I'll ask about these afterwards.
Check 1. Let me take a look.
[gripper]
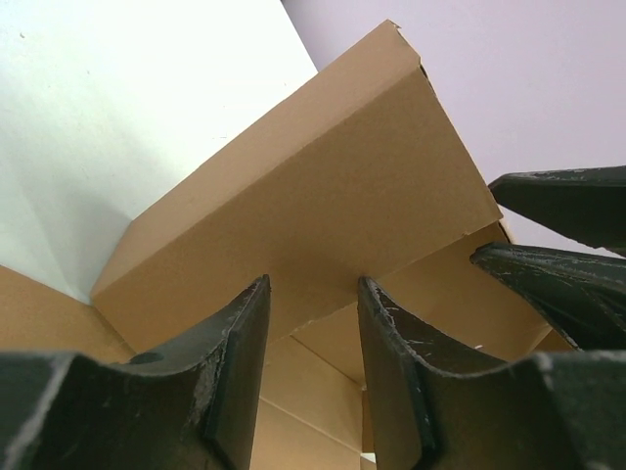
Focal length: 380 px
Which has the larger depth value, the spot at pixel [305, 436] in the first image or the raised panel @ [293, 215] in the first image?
The spot at pixel [305, 436] in the first image
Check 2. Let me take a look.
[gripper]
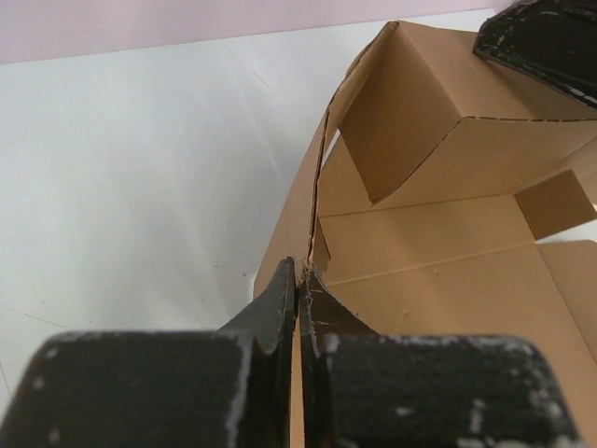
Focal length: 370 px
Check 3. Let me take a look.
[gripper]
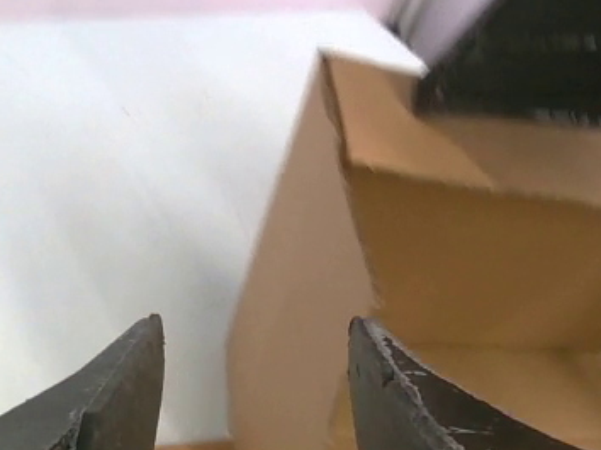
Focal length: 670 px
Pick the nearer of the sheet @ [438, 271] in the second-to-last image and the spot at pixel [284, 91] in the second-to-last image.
The sheet @ [438, 271] in the second-to-last image
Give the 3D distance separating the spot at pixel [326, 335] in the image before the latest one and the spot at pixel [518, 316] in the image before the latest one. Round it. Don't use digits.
Thirty-one centimetres
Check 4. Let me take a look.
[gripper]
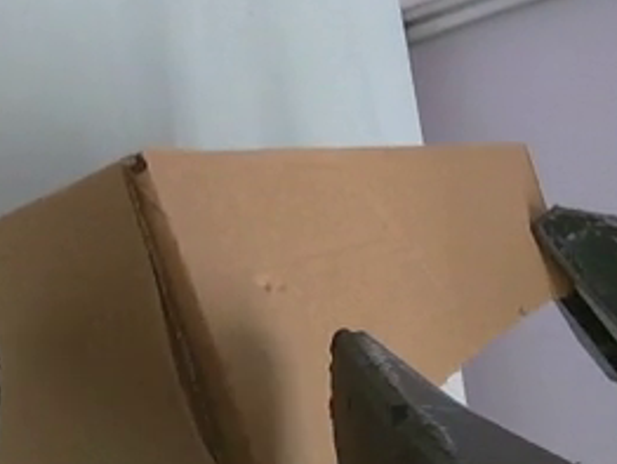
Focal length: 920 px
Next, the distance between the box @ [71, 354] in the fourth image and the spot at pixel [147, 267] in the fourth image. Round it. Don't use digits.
Two centimetres
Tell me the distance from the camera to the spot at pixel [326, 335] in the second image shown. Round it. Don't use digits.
Eight centimetres
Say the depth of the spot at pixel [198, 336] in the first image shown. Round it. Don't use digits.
Nine centimetres
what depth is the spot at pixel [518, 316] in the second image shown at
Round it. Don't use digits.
Thirty-two centimetres
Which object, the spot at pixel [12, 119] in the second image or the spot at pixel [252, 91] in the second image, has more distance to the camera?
The spot at pixel [252, 91] in the second image
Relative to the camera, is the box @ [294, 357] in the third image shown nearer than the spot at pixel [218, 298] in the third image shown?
Yes
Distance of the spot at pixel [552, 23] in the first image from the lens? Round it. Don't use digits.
Fifty-nine centimetres
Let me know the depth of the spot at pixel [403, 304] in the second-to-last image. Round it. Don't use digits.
Thirty-seven centimetres
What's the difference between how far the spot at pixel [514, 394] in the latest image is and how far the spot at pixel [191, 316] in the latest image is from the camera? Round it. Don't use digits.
Seventy centimetres
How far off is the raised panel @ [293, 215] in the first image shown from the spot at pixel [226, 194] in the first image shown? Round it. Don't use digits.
Three centimetres
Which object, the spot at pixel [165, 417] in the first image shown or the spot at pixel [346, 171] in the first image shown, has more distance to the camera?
The spot at pixel [346, 171] in the first image shown
